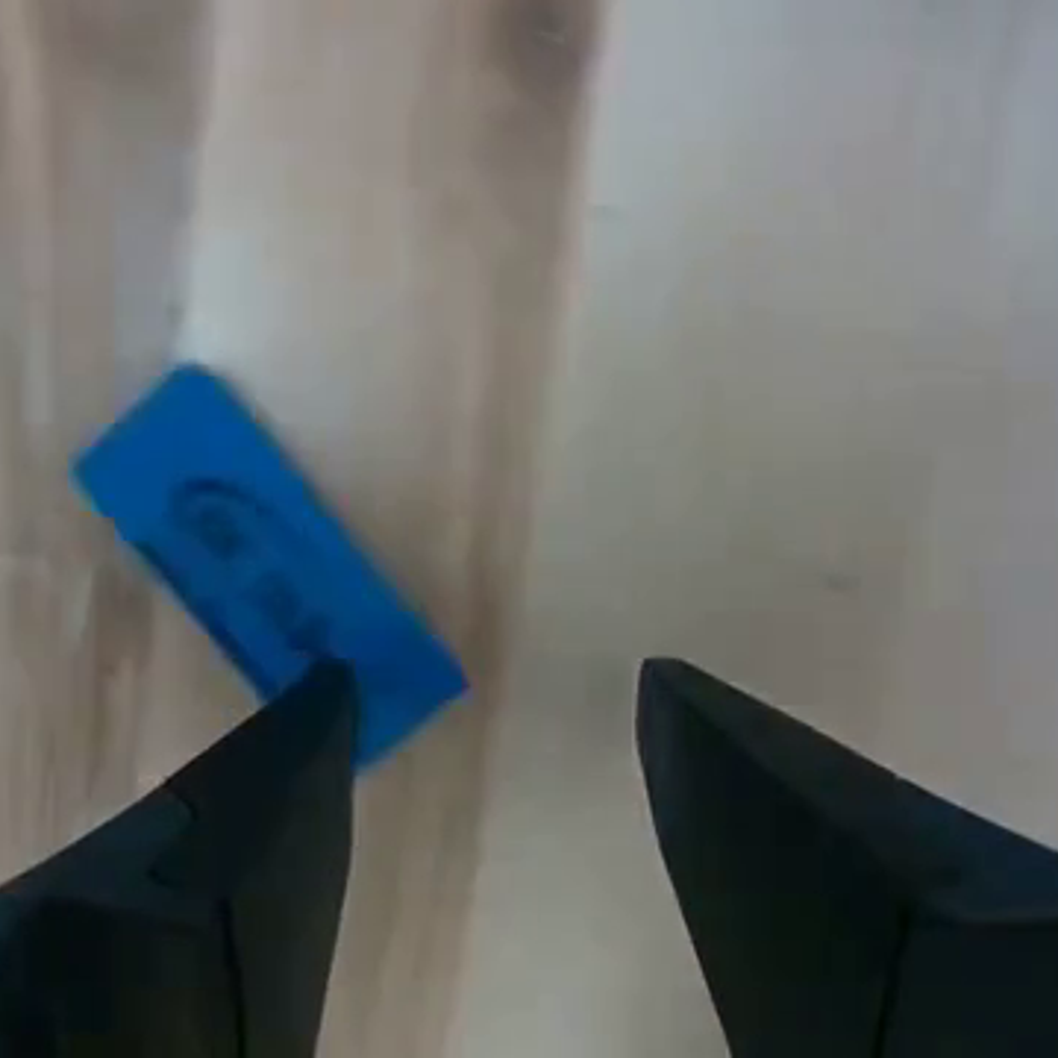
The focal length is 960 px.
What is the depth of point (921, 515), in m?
0.108
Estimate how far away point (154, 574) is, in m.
0.117
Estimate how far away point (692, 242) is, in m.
0.106
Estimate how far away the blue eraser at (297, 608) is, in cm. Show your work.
Real size ~ 5.0 cm
Endpoints: (133, 412), (404, 737)
Size in pixels = sqrt((404 - 133)**2 + (737 - 412)**2) = 423 px
Depth = focal length * real size / size in pixels = 960 * 5.0 / 423 = 11.3 cm
